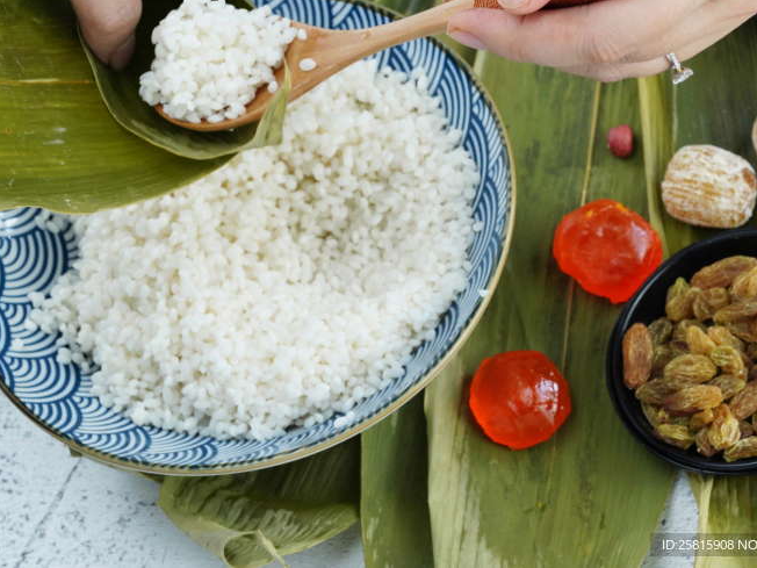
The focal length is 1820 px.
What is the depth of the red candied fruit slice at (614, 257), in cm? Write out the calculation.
Opposite edges: (565, 215), (644, 281)
Physical size ≈ 4.0 cm
Size in pixels = √((644 − 565)² + (281 − 215)²) = 103 px
Distance from the camera = focal length × physical size / size in pixels = 1820 × 4.0 / 103 = 70.7 cm
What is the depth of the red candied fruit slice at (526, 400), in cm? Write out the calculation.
Opposite edges: (468, 402), (571, 402)
Physical size ≈ 3.9 cm
Size in pixels = 571 − 468 = 103 px
Distance from the camera = focal length × physical size / size in pixels = 1820 × 3.9 / 103 = 68.9 cm
